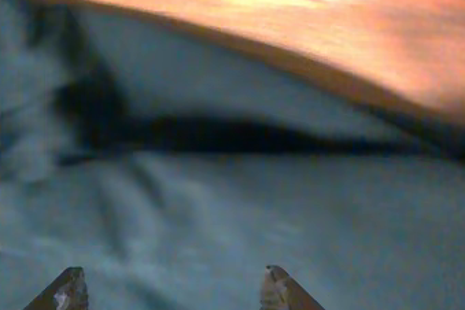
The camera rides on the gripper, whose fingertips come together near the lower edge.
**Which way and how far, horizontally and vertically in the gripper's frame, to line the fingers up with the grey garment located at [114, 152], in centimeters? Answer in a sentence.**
To line the gripper up with the grey garment located at [114, 152] in its own frame, it should move 3.0 centimeters to the left and 3.0 centimeters down.

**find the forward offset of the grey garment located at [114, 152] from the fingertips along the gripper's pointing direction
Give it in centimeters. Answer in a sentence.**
The fingertips would draw level with the grey garment located at [114, 152] after a forward move of 13.2 centimeters.

